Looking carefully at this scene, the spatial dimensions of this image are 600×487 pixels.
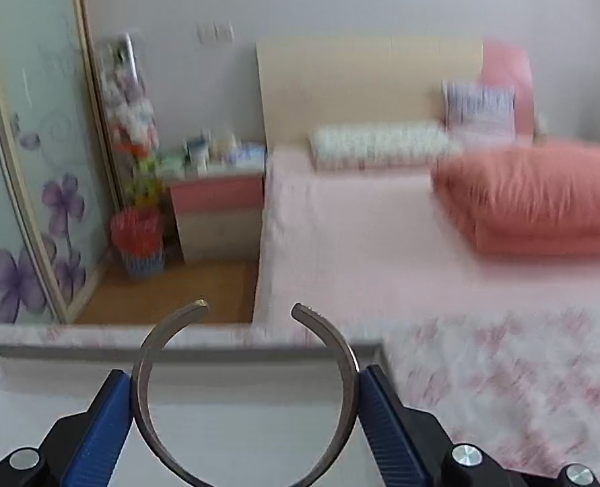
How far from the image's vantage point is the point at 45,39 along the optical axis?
1.440 metres

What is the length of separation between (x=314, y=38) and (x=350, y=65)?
21.8 centimetres

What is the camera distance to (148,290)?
5.965 ft

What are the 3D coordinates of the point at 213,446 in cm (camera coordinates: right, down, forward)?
(-5.1, 12.6, 23.2)

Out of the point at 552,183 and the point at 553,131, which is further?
the point at 553,131

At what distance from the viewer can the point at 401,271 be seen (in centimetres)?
100.9

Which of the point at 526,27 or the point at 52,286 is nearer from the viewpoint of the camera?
the point at 52,286

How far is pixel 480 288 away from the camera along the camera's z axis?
92.1 centimetres

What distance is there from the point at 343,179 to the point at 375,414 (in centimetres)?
153.6

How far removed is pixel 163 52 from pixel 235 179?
2.653ft

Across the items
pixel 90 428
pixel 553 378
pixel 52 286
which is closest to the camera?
pixel 90 428

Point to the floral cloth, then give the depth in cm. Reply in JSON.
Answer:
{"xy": [584, 437], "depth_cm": 20.7}

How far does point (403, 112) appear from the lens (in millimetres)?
1994

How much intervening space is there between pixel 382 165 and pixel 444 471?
5.458 feet

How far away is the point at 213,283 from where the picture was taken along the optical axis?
183.8 cm

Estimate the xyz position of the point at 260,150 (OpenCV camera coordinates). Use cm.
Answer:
(-18.6, -46.0, 200.9)

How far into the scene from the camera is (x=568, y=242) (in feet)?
3.171

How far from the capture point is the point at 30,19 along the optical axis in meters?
1.310
